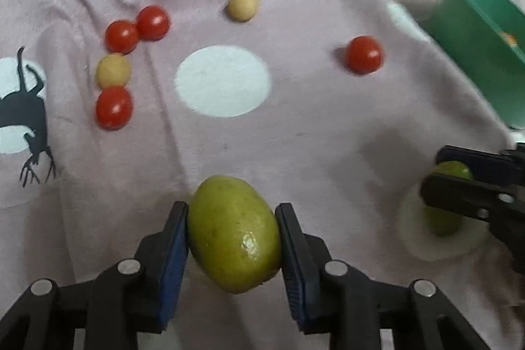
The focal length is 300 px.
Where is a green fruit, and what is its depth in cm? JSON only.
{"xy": [231, 225], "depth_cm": 9.5}
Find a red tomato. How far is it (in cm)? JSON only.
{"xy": [115, 102], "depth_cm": 17.6}
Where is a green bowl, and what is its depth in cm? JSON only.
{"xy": [469, 23], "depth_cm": 18.5}
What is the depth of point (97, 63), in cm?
20.6
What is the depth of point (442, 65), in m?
0.199
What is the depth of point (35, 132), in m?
0.170
